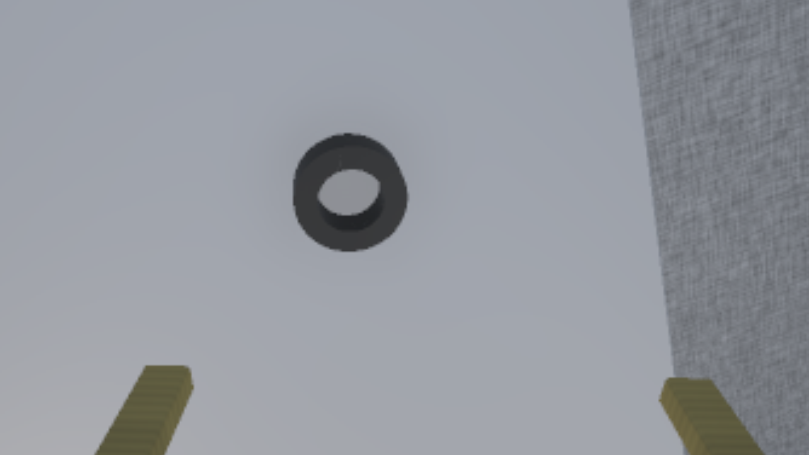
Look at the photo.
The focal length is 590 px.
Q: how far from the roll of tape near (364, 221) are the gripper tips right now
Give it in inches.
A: 6.5 inches
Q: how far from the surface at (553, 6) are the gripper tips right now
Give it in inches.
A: 8.1 inches
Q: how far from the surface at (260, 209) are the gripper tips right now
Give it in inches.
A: 7.2 inches
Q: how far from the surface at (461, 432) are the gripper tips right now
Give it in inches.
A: 10.7 inches
